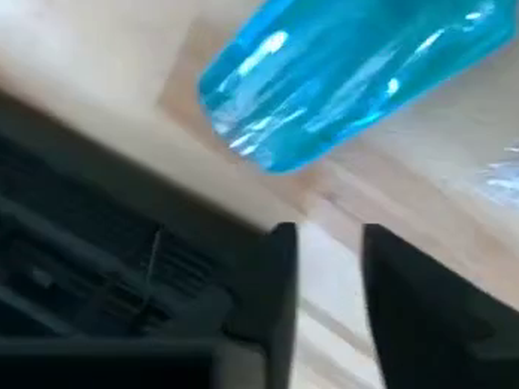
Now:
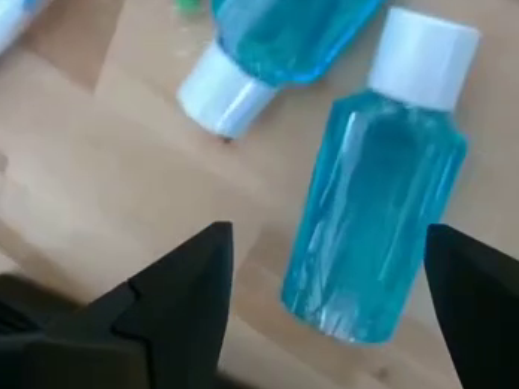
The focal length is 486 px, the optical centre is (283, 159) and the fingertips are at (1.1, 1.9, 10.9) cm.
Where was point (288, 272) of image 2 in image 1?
[210, 68]
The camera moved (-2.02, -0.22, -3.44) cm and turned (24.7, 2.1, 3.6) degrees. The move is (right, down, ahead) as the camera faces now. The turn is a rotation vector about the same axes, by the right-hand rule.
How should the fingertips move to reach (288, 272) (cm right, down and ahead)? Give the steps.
In image 1: (210, 68)
Lens distortion: small
With the camera's turn undone = (210, 68) rotated by (-24.7, -2.1, -3.6) degrees = (191, 287)
Disparity in x = 191 - 288 = -97 px
Pixels from centre = 191 - 283 = -92 px
Depth = (focal length × move right - pixels from centre × move ahead) / disparity = (486 × (-2.02) - (-92) × (-3.44)) / (-97) = (-981.72 - 316.48) / (-97) = -1298.2 / (-97) = 13.4 cm
Right of the camera = (x - centre x) × depth / focal length = (288 - 283) × 13.4 / 486 = 0.1 cm
Down from the camera = (y - centre y) × depth / focal length = (272 - 159) × 13.4 / 486 = 3.1 cm
From the fingertips = (right, down, depth) - fingertips = (0.1, 3.1, 13.4) - (1.1, 1.9, 10.9) = (-1.0, 1.2, 2.5) cm
Would closing now pinch that exact spot? no
